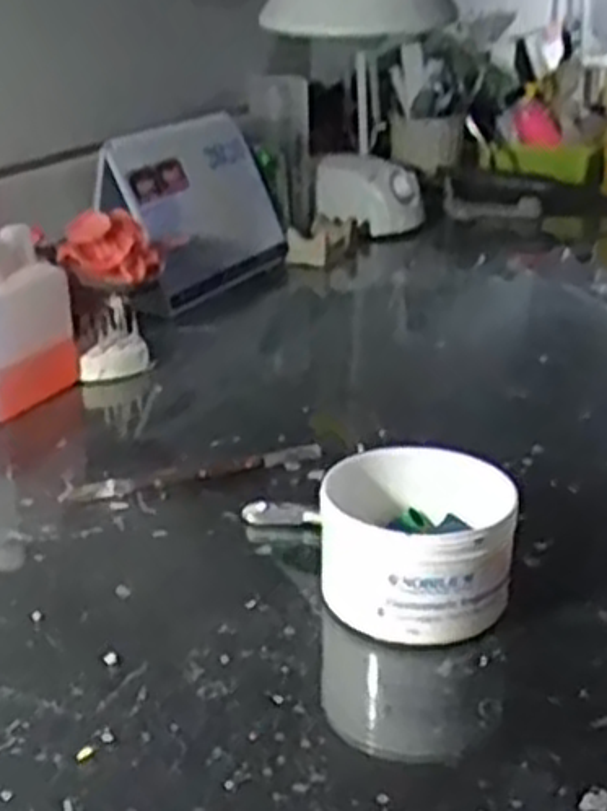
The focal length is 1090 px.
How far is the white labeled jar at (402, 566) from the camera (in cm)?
53.6
